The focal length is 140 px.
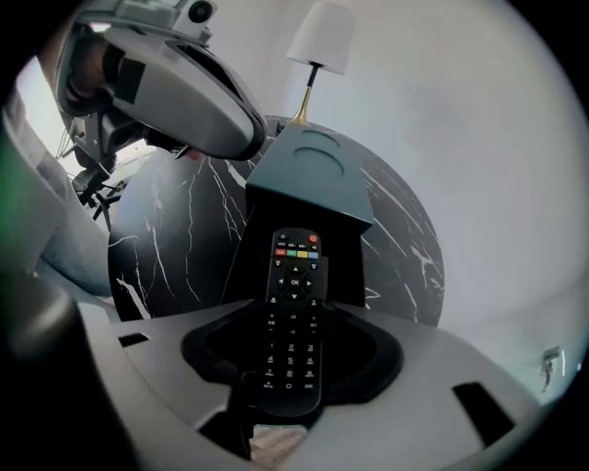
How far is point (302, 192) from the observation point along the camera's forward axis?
14.3 cm

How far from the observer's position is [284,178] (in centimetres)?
14.8

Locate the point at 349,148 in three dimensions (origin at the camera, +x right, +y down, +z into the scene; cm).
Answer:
(11.1, -17.7, 25.2)

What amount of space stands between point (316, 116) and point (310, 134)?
1.523 feet

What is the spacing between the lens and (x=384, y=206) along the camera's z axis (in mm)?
298

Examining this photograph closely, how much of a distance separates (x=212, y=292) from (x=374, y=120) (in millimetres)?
746

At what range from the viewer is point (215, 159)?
0.242 metres

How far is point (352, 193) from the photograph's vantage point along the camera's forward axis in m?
0.166

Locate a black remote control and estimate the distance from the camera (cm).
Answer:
[293,314], 9.5 cm

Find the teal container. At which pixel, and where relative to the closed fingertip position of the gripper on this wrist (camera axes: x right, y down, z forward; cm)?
[308,176], offset (2.3, -12.3, 5.5)

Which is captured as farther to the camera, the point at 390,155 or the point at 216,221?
the point at 390,155

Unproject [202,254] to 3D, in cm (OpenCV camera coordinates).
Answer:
(-11.6, 2.6, 15.1)

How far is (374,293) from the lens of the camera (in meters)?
0.179

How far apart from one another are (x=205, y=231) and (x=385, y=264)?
282mm

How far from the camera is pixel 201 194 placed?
193mm

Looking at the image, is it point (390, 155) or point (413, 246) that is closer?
point (413, 246)

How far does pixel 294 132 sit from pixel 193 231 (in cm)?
23.7

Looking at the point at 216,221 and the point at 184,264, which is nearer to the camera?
the point at 184,264

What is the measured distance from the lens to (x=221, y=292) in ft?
0.453
